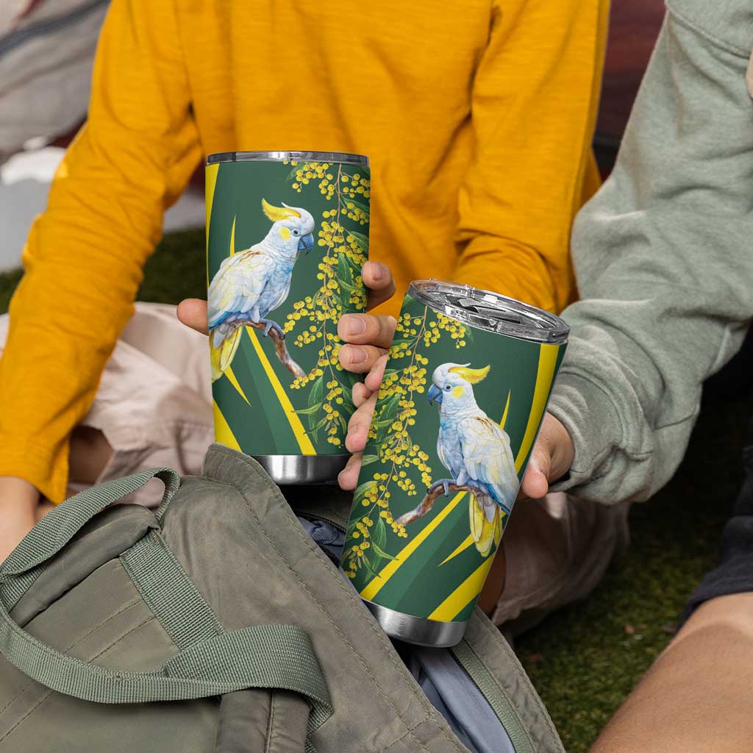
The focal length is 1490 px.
**How wide is the green tumbler cup at pixel (x=285, y=303) from the gripper's point of view (centimeters)? Format: JSON**
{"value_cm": 8.0}

**How big is the green tumbler cup at pixel (x=285, y=303) along its longest side (centimeters)? Format: JSON**
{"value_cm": 17.0}

